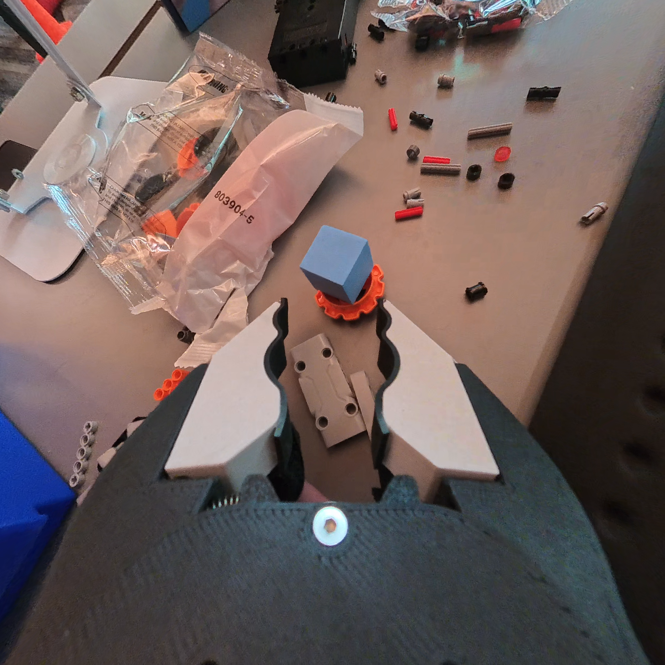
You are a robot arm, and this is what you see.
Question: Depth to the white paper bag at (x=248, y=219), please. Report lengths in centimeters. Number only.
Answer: 16.3

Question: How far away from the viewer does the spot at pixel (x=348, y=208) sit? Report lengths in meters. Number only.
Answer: 0.183

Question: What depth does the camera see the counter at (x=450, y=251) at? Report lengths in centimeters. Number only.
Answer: 15.6

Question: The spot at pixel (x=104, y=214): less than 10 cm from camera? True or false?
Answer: false

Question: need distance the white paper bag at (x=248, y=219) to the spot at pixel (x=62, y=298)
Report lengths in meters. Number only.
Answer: 0.196

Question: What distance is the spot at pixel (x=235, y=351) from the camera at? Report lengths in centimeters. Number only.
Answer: 9.8

